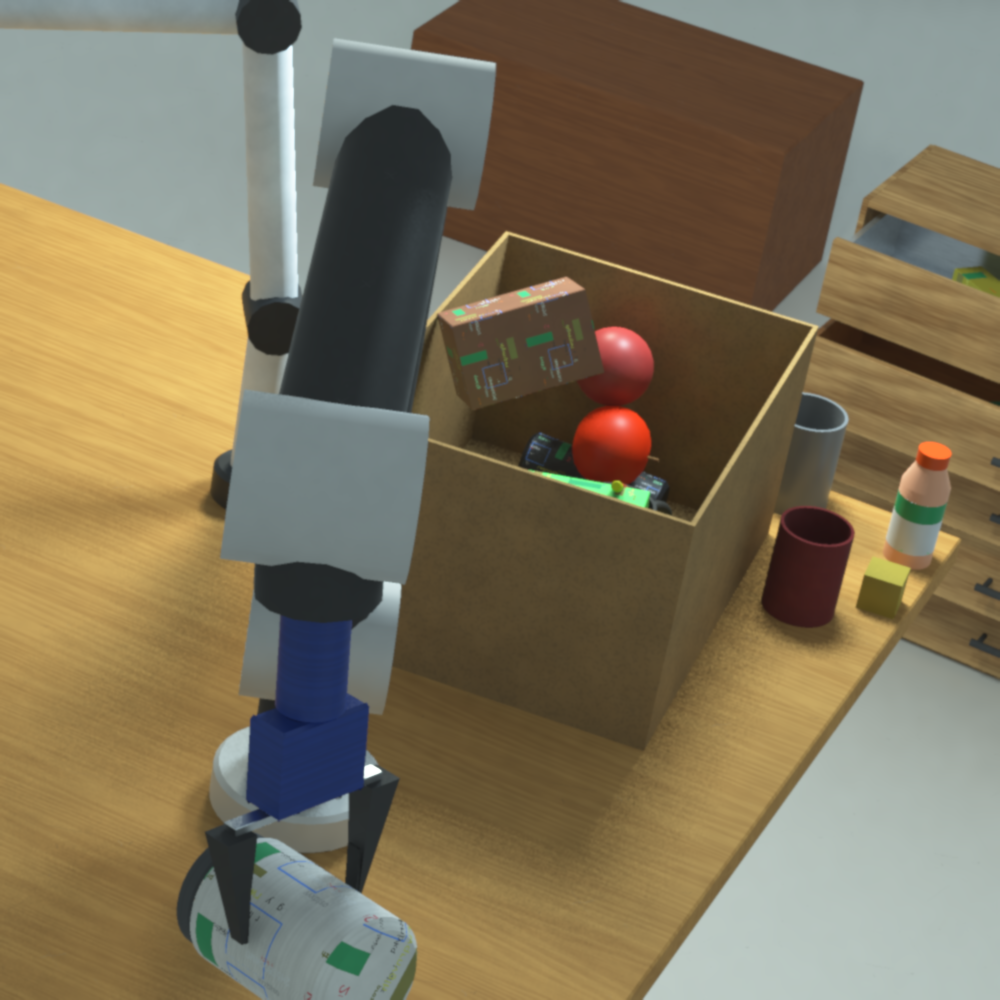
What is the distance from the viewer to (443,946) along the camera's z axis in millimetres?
2361

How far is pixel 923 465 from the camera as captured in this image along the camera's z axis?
113.99 inches

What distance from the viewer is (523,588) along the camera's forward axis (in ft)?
8.489

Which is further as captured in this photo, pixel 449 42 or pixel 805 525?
pixel 449 42

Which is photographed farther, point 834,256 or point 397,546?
point 834,256

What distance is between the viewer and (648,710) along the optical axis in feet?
8.530

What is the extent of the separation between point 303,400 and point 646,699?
2.662 ft

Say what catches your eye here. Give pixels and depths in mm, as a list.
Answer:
- cube (882, 587): 2848 mm
- jar (299, 932): 1942 mm

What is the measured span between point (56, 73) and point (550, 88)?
3.287 ft

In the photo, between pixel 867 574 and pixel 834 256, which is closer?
pixel 867 574

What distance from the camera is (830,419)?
118.01 inches

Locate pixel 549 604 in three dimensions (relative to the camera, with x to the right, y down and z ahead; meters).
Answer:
(0.040, 0.085, 2.586)

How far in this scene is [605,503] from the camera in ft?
8.286

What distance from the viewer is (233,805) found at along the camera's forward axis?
7.953ft

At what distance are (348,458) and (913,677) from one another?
8.625ft

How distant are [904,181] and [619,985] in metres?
2.115

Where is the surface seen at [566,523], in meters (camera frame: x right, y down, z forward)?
(0.053, 0.019, 2.546)

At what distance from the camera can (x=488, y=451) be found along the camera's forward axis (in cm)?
299.3
